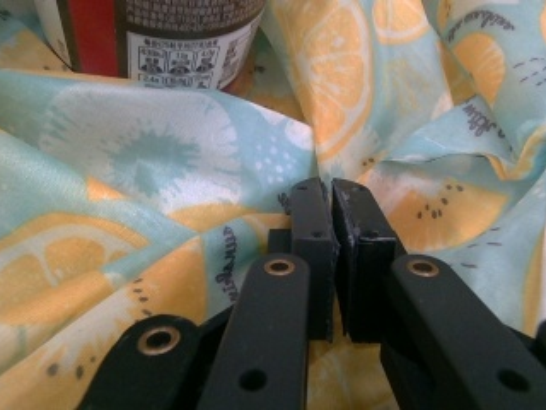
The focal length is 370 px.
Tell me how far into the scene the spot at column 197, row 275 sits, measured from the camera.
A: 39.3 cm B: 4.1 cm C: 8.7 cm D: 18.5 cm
C
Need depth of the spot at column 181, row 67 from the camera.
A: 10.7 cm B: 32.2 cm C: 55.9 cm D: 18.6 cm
A
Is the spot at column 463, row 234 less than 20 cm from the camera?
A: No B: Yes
B
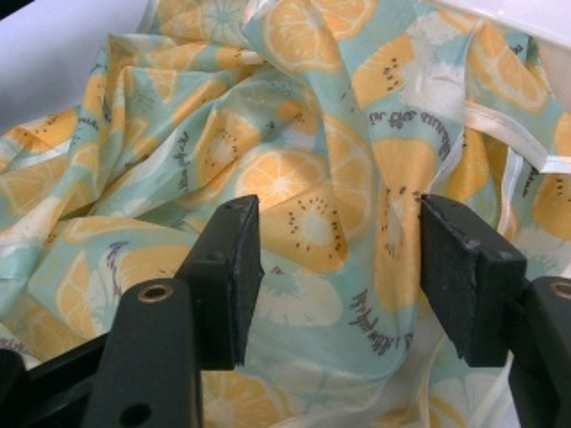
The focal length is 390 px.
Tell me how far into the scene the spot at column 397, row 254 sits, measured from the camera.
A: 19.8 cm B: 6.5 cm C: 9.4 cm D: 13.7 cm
C
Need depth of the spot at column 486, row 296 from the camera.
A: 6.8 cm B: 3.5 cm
A
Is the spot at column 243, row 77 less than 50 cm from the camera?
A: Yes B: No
A
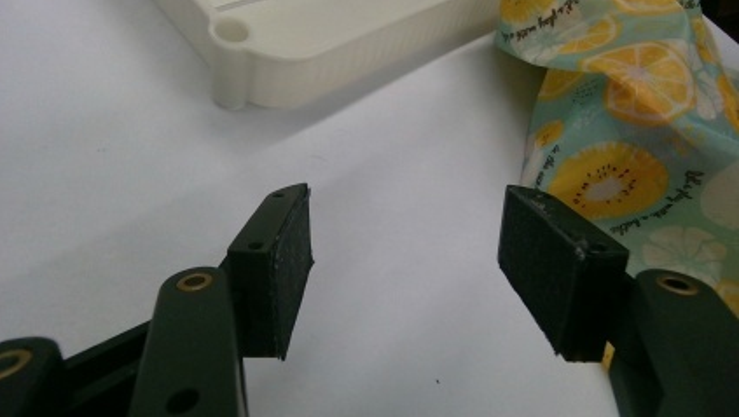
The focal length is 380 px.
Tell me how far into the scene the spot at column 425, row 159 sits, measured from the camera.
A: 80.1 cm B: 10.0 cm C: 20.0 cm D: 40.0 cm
C
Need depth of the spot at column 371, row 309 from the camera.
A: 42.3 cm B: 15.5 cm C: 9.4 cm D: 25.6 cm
B
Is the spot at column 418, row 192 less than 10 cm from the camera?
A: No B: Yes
A
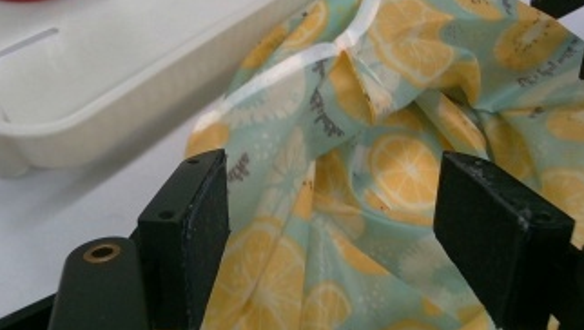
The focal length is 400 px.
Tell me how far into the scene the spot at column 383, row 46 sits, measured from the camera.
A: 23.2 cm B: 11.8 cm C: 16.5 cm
C
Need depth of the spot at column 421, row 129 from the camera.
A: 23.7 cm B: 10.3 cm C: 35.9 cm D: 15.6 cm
A
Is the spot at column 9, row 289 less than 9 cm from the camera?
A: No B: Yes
A
